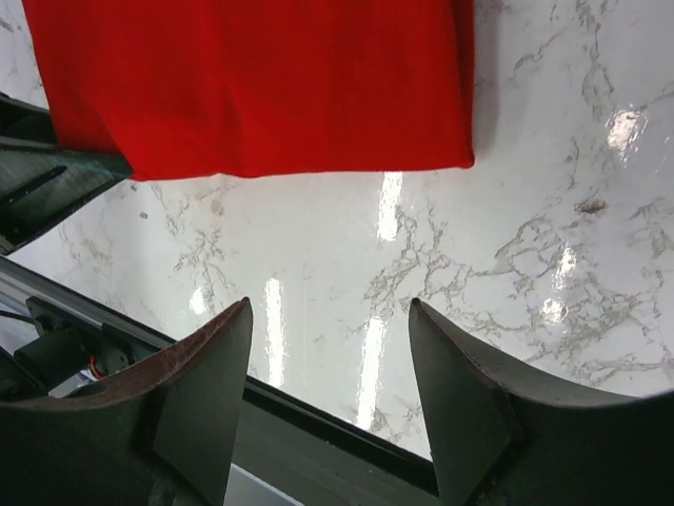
- fingertip plane to the red cloth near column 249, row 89 (m): 0.121
- left or right from the gripper to the red cloth: left
